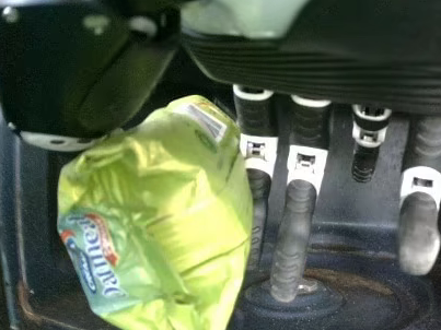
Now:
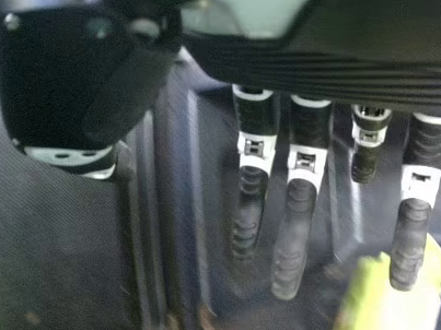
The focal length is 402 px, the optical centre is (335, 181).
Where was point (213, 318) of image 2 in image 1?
[30, 296]
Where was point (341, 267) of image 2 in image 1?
hidden
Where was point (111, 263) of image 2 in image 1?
out of view
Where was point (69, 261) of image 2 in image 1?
out of view
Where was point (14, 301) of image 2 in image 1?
out of view
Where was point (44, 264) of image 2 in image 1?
out of view
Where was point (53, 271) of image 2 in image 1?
out of view
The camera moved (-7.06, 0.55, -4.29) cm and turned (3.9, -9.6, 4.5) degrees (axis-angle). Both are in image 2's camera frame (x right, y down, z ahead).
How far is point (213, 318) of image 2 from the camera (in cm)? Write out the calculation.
Same point in image 1: (30, 296)
Lens distortion: too large to triangulate
Estimated depth ≈ 29.8 cm
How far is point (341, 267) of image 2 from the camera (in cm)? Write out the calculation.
Same point in image 1: hidden, so can't triangulate
Estimated depth ≈ 54.3 cm
